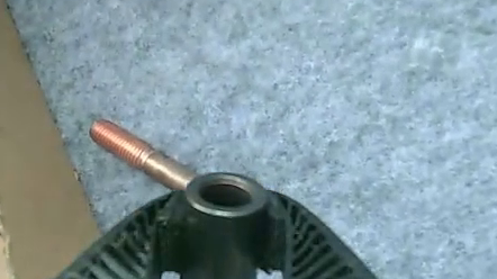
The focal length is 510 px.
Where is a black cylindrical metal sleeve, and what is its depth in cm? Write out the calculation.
Location: (209, 244)
Endpoints: (185, 254), (258, 258)
Size in the image = sqrt((258 - 185)^2 + (258 - 254)^2) = 73 px
True size ≈ 1.6 cm
Depth = focal length * true size / size in the image = 510 * 1.6 / 73 = 11.2 cm
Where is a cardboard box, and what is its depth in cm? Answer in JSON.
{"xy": [14, 198], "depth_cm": 17.0}
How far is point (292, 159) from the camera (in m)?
0.171
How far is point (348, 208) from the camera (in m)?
0.163
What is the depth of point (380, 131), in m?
0.162
